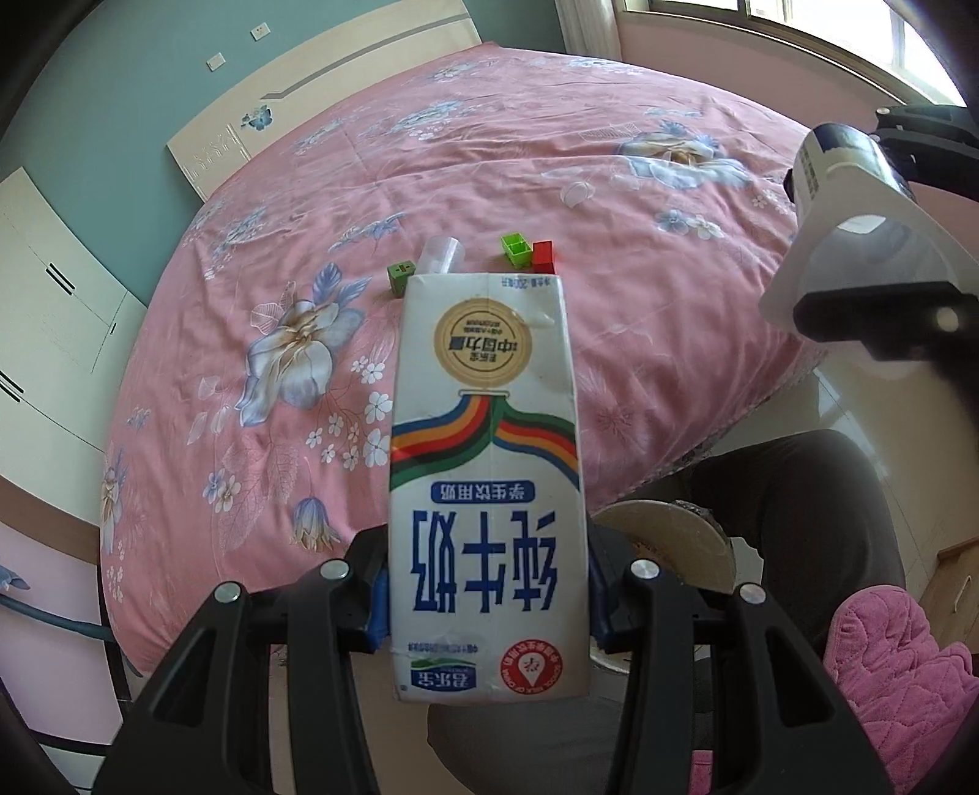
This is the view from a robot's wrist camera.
How wide does the hand have to open to take the white milk carton @ column 486, row 464?
Approx. 4.6 centimetres.
which of the white milk carton @ column 486, row 464 and the pink bed @ column 550, row 153 does the camera see from farther away
The pink bed.
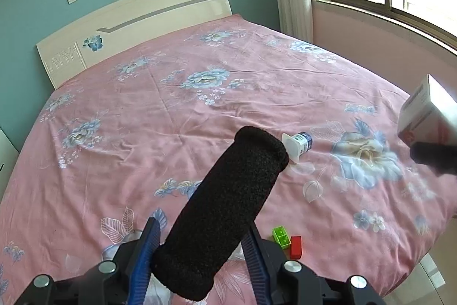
How wide does the hand have to open to take the black foam tube @ column 226, row 207?
Approx. 2.9 centimetres.
which of the black foam tube @ column 226, row 207 and the white yogurt cup @ column 297, row 146 does the camera see from farther away
The white yogurt cup.
